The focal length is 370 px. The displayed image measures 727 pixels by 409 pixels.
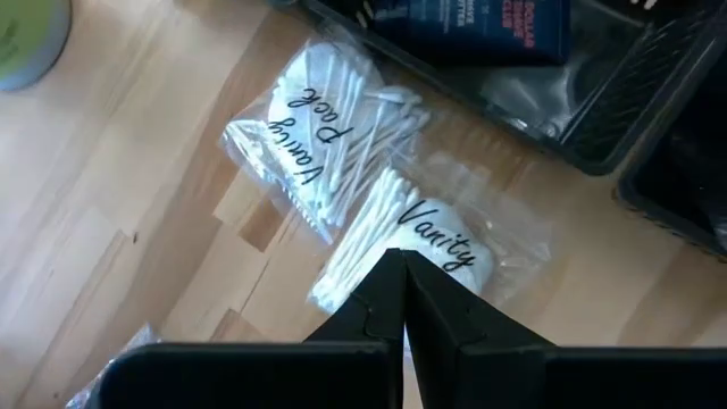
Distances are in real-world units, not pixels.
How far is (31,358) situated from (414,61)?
0.320m

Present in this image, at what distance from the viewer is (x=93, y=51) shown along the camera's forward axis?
0.882ft

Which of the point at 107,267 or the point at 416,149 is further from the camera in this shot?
the point at 107,267

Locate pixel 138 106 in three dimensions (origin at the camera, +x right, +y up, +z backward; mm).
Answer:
(-159, 71, -255)

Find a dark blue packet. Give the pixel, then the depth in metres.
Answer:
(489, 27), 0.189 metres

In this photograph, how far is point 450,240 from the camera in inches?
7.10

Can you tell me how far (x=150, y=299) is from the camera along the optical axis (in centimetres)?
23.9

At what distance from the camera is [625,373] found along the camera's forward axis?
0.035m

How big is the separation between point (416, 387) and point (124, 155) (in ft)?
0.800

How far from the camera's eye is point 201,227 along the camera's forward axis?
23.6 cm

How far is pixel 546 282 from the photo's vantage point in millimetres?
189

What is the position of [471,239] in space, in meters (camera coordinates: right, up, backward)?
(0.054, -0.016, -0.186)

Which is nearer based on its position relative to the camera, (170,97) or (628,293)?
(628,293)

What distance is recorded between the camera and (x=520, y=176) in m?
0.196

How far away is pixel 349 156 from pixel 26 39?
0.810ft

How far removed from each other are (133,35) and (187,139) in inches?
3.69

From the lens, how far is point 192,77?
0.813 feet
